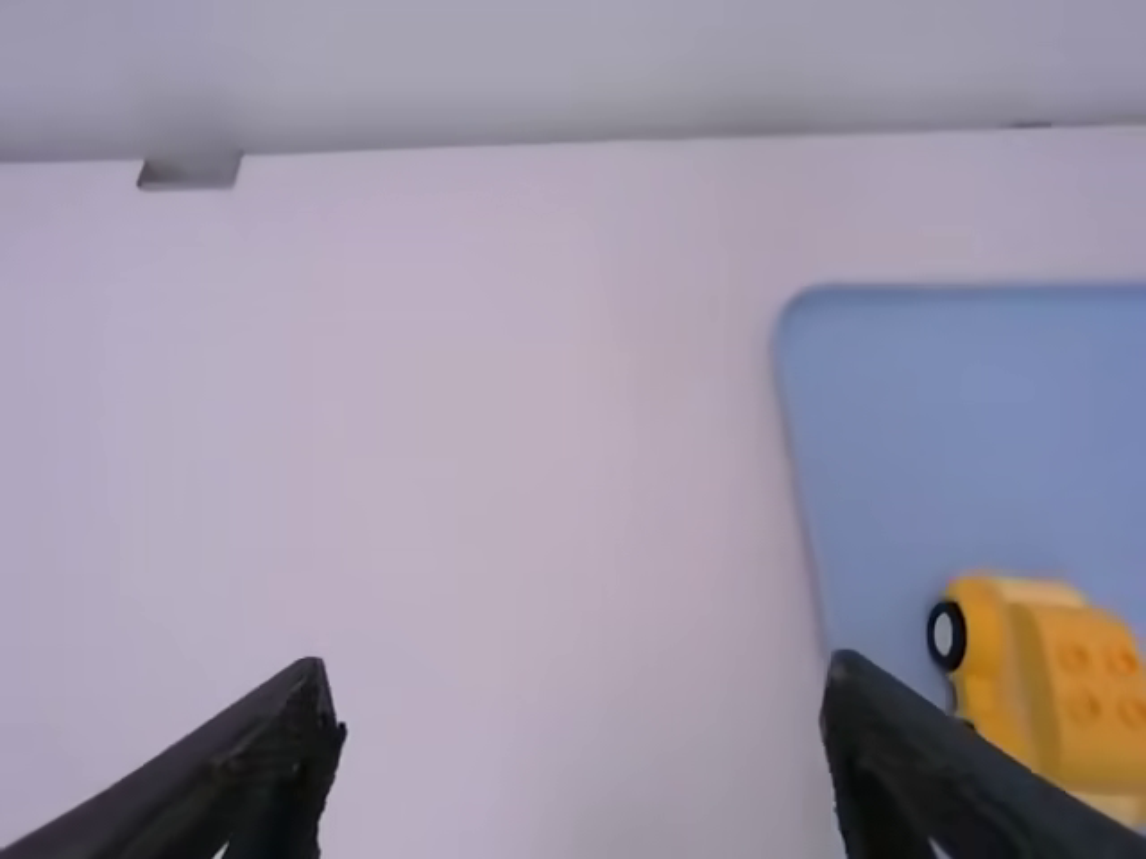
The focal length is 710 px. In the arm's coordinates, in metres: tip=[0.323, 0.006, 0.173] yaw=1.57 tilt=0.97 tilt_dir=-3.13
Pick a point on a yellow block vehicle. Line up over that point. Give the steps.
Yellow block vehicle: pixel (1075, 691)
Spot straight below the gripper: (592, 788)
Error right in the image ≈ 0.165 m
Error up in the image ≈ 0.025 m
Image right, in the arm's axes = (cos(yaw), sin(yaw)) = (cos(1.57), sin(1.57)) = (0.001, 1.000)
Image up, in the arm's axes = (-sin(yaw), cos(yaw)) = (-1.000, 0.001)
Move = error right × image right + error up × image up = 0.165 × (0.001, 1.000) + 0.025 × (-1.000, 0.001) = (-0.025, 0.165) m
Goal = tip + move = (0.323, 0.006) + (-0.025, 0.165) = (0.298, 0.171) m
Length of the move = √((-0.025)² + 0.165²) = 0.167 m
Lined up before the move (within 0.02 m)? 0.167 ≥ 0.02, so no
